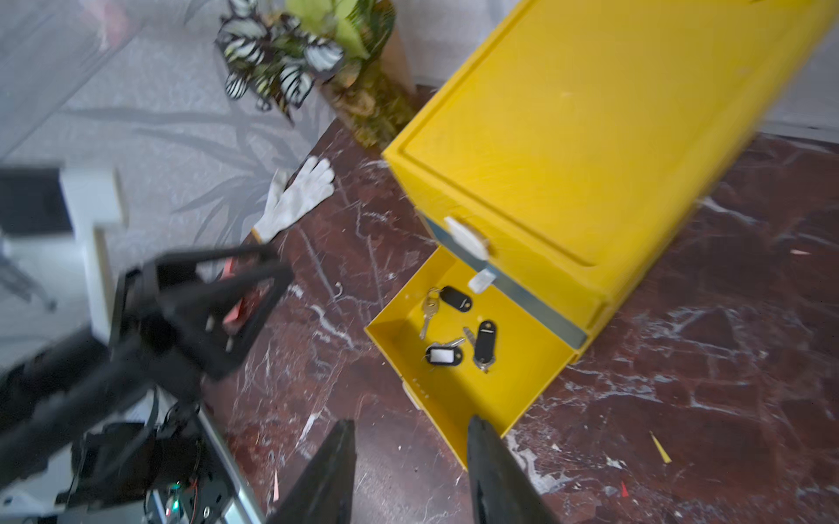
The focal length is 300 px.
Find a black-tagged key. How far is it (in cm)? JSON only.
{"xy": [452, 297], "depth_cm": 40.3}
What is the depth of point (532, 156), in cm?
18.9
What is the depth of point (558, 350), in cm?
33.4
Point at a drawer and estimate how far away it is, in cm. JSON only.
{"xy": [452, 391], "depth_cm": 36.2}
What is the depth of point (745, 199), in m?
0.326
